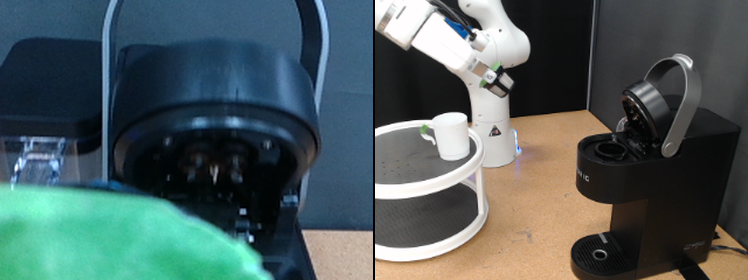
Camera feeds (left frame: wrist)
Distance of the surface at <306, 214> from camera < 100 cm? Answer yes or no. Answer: Yes.
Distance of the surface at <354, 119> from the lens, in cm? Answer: 63.7 cm.
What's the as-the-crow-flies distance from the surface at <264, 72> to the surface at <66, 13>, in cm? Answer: 37.8 cm.
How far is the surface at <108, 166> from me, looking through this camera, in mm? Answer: 279 mm.
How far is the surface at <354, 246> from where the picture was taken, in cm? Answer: 66.9 cm.
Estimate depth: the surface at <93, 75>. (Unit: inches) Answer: 14.4 in.
